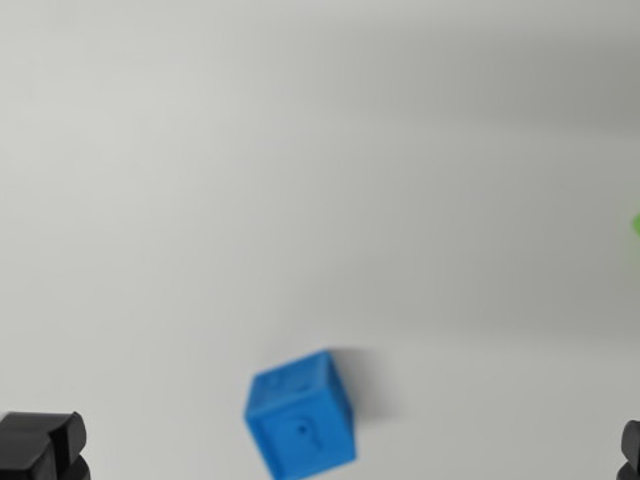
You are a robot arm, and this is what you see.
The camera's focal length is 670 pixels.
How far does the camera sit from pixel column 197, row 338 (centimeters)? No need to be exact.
44 cm
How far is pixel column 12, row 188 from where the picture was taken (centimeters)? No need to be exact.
42 cm
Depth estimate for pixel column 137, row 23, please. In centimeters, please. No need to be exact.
40 cm
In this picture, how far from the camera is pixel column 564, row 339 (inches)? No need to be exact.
17 in
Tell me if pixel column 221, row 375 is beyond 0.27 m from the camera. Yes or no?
Yes
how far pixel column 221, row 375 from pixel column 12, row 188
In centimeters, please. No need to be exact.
17 cm
